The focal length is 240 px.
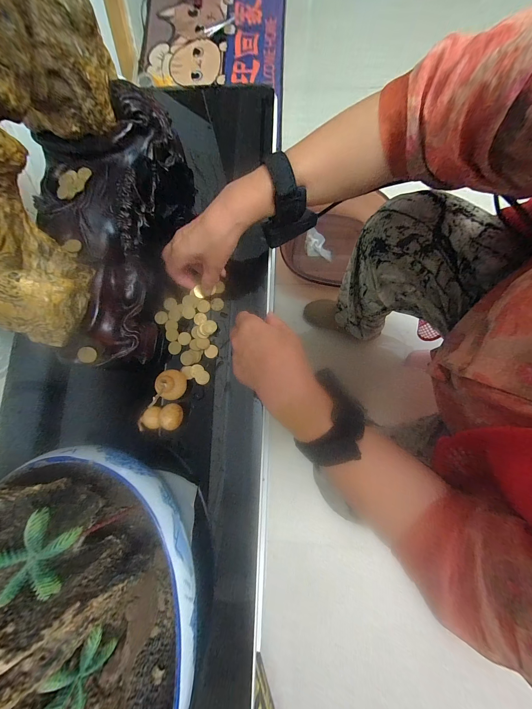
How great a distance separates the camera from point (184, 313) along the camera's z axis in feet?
1.181

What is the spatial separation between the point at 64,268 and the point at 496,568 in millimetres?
475

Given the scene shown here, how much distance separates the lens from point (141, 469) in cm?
29.5

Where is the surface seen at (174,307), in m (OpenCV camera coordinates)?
(-0.140, -0.071, 0.362)

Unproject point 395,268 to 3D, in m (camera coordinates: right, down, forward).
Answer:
(0.193, -0.129, 0.353)

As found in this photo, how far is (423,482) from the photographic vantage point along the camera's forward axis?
0.218 meters

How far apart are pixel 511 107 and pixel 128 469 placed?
1.540 feet

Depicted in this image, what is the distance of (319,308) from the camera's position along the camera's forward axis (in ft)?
2.558

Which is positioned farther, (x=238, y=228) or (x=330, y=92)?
(x=330, y=92)

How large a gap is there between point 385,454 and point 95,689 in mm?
396

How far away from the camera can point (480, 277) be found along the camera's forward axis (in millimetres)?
324

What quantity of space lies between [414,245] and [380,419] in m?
0.547

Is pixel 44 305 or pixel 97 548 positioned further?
pixel 97 548

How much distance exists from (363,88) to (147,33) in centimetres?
85.1

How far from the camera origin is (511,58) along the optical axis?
0.153m

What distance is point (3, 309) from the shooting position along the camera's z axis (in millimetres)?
221

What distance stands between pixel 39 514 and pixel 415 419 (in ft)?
2.623

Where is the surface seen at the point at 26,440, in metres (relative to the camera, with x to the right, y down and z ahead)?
(-0.504, 0.181, 0.499)

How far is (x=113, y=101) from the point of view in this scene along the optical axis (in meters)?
0.306

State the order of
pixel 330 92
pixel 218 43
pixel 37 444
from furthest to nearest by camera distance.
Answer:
1. pixel 330 92
2. pixel 218 43
3. pixel 37 444

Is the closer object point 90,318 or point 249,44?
point 90,318

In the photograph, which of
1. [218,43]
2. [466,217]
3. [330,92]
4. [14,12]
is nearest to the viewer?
[14,12]

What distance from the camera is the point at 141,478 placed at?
282 millimetres
